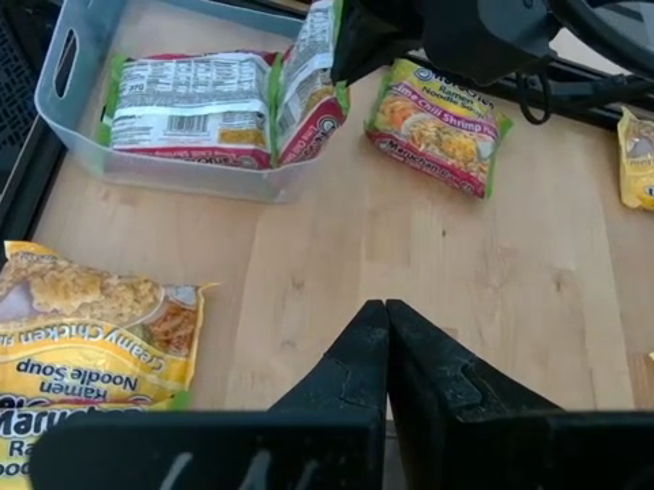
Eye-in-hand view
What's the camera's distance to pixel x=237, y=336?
About 343 mm.
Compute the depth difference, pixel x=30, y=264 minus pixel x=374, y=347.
About 218 mm.
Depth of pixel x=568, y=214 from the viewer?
About 467 mm.
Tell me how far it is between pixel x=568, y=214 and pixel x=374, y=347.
About 469 mm.
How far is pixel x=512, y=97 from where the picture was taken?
About 503 mm.
